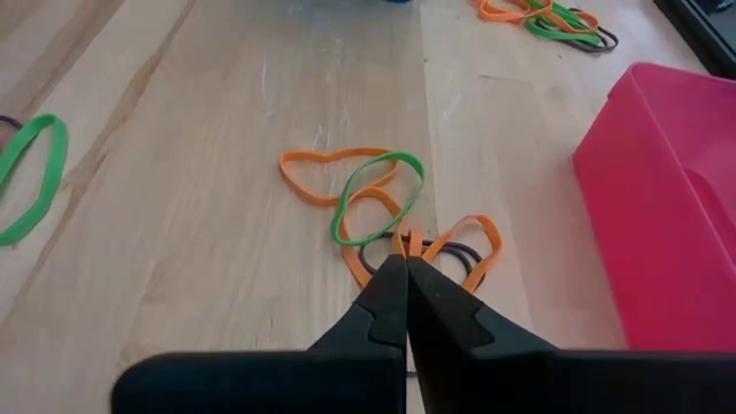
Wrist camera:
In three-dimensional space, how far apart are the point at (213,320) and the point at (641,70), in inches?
About 10.9 inches.
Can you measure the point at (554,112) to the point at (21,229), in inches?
About 13.6 inches.
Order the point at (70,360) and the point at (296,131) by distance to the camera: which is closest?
The point at (70,360).
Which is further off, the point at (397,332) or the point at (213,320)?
The point at (213,320).
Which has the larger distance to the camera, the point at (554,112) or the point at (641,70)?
The point at (554,112).
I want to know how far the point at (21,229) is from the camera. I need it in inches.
About 6.8 inches.
